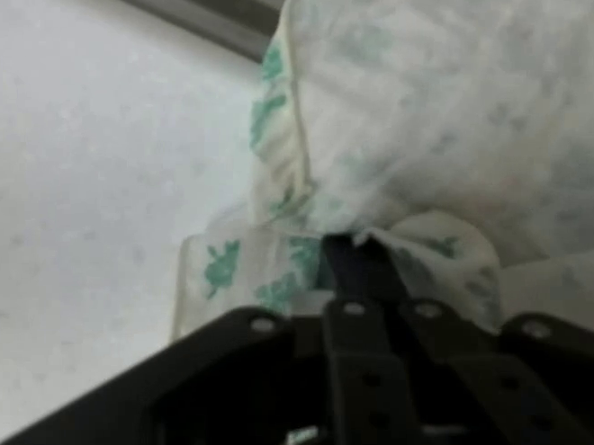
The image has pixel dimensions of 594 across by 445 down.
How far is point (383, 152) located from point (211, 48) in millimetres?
48

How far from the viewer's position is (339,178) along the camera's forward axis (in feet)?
0.51

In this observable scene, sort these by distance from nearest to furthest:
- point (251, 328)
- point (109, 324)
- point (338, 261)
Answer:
point (251, 328) → point (338, 261) → point (109, 324)

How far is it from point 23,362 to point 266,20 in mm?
126

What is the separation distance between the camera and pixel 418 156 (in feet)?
0.50

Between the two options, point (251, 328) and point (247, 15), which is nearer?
point (251, 328)

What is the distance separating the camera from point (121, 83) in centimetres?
15.5

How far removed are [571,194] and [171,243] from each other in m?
0.10

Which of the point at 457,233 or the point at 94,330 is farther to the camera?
the point at 94,330

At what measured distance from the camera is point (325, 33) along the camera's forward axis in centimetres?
14.6

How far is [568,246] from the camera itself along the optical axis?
0.17m

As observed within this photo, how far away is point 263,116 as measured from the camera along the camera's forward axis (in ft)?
0.50

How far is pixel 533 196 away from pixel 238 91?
7.3 centimetres

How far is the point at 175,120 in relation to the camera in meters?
0.16

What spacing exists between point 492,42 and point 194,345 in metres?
0.09

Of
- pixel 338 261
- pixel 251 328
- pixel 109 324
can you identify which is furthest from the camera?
pixel 109 324

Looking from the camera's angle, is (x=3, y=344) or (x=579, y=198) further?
(x=3, y=344)

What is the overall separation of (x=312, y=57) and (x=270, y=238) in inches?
1.78

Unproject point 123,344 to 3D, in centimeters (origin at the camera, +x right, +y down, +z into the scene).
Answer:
(-5.2, 3.7, 19.5)

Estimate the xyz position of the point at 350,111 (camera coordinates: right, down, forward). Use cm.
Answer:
(1.2, -2.5, 15.0)

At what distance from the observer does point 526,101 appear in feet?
0.50

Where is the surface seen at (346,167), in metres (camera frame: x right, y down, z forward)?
(0.011, -0.013, 0.153)

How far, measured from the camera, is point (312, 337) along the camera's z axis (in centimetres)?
12.8
